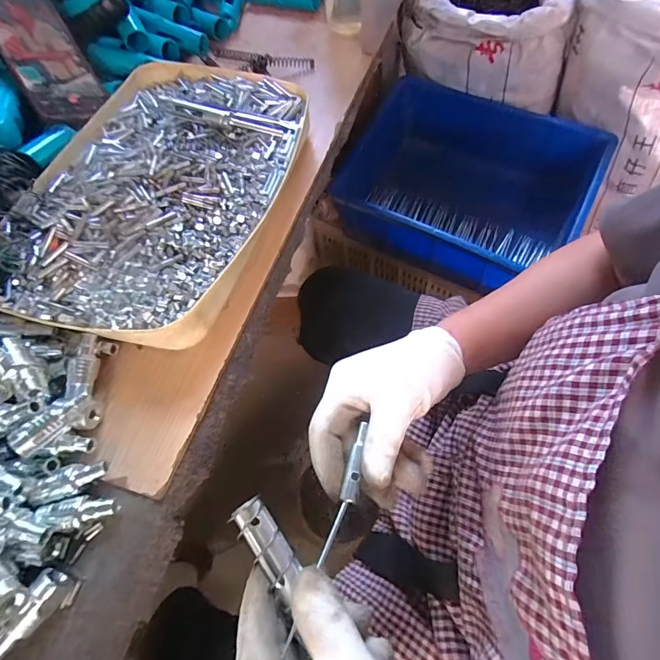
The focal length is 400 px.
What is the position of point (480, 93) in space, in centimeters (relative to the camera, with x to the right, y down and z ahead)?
(28.2, -44.4, 69.9)

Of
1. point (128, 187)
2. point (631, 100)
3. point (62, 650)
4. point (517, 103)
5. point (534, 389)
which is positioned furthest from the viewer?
point (517, 103)

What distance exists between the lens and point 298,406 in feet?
3.210

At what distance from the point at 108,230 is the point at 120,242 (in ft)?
0.048

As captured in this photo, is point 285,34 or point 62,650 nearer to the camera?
point 62,650

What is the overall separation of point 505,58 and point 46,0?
0.666 metres

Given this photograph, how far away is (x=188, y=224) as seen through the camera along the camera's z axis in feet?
1.198

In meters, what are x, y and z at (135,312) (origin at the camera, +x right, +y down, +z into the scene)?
(-0.147, -0.015, 0.326)

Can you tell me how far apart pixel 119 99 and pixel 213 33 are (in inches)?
8.98

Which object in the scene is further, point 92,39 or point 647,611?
point 92,39

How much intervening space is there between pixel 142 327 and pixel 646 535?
0.330m

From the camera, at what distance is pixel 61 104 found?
0.436m

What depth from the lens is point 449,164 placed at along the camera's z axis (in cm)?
89.4

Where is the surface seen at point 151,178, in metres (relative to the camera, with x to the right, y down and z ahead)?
(-0.164, -0.143, 0.385)

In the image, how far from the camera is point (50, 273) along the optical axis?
0.351 meters

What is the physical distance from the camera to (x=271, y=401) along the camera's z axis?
38.14 inches

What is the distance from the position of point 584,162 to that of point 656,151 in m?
0.130

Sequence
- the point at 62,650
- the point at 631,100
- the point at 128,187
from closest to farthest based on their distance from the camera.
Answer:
the point at 62,650
the point at 128,187
the point at 631,100

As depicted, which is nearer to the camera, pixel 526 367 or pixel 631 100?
pixel 526 367

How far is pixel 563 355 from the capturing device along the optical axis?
9.24 inches

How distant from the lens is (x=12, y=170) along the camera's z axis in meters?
0.396

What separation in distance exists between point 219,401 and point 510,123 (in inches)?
29.00

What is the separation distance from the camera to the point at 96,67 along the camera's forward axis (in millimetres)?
499
